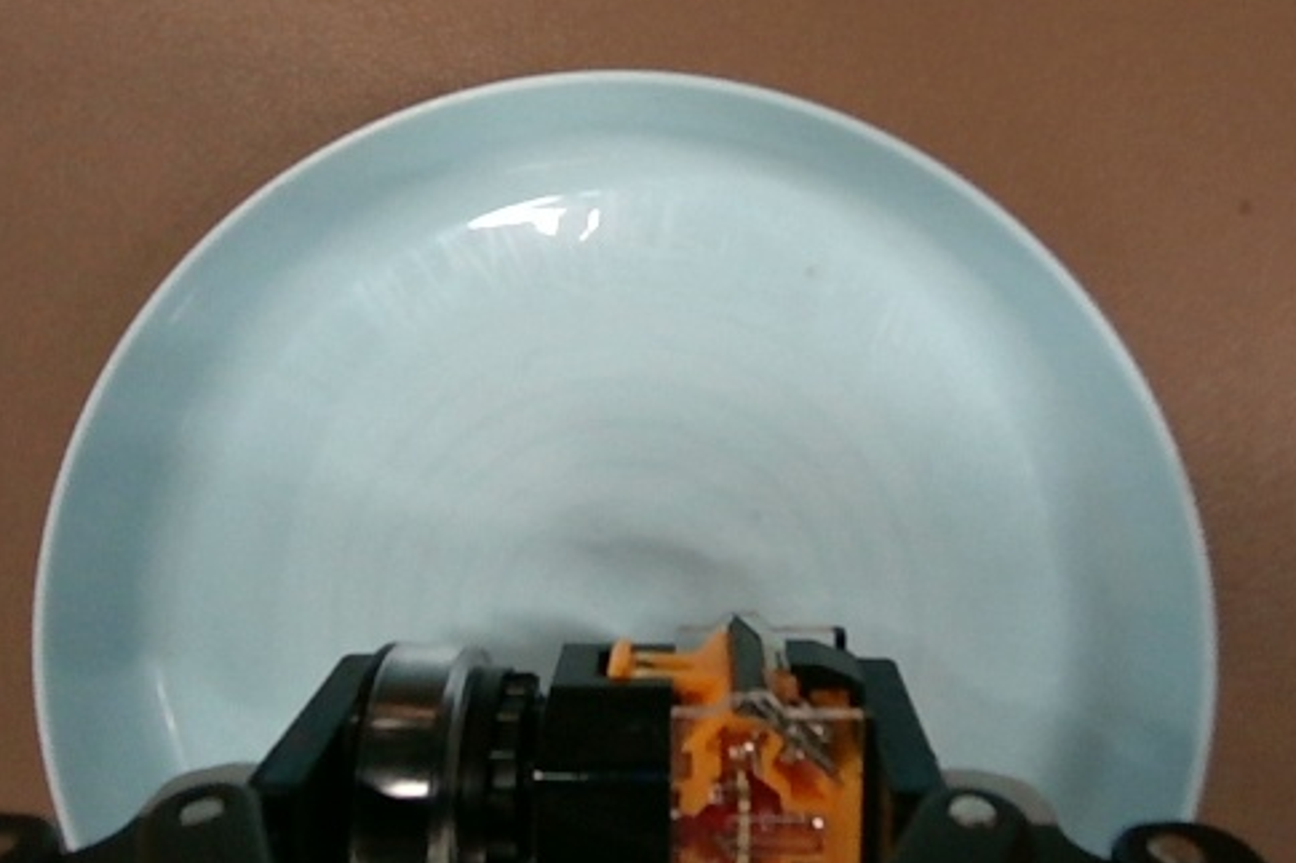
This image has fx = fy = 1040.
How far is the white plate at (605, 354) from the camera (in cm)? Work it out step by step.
Physical size ≈ 17.3 cm
Edges: (66, 454), (1175, 463)
Size in pixels = sqrt((1175 - 66)^2 + (463 - 454)^2) = 1109 px
Distance = focal length * physical size / size in pixels = 1040 * 17.3 / 1109 = 16.2 cm
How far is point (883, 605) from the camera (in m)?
0.18
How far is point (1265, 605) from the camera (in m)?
0.18
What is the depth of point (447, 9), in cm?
17.8
